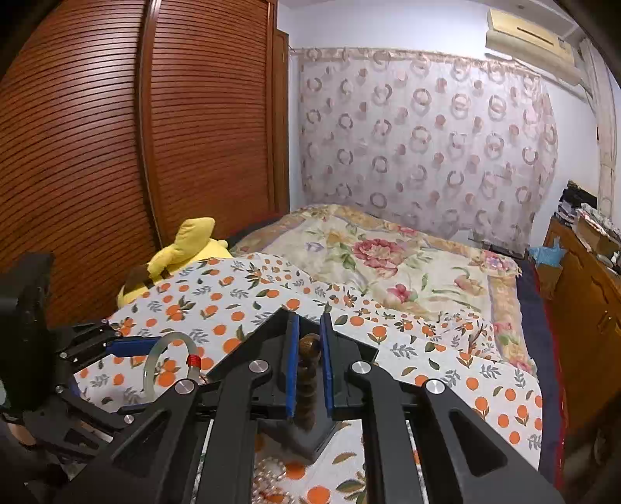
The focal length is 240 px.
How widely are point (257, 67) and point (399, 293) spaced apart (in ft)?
4.114

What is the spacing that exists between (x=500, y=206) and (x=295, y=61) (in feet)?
7.335

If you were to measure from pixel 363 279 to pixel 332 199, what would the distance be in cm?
148.5

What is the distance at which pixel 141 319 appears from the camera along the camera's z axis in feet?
1.076

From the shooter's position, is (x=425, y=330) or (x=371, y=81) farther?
(x=371, y=81)

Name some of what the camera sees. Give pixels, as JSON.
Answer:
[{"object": "dark wooden bead bracelet", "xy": [306, 372]}]

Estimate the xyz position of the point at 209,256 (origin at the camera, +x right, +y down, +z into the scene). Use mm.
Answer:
(-294, -15, 662)

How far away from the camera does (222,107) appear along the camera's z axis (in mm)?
845

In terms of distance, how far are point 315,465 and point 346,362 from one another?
18.1 centimetres

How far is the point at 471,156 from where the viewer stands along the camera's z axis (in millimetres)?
1414

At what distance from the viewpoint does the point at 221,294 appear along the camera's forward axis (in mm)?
394

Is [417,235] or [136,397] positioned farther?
[417,235]

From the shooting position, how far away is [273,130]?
1.152 m

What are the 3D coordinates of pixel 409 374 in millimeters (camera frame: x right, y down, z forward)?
(126, 142, 259)

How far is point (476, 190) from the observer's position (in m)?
1.509

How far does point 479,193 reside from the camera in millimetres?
1500

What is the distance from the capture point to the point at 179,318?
1.109 feet

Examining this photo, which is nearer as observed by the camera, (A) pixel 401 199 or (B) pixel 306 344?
(B) pixel 306 344
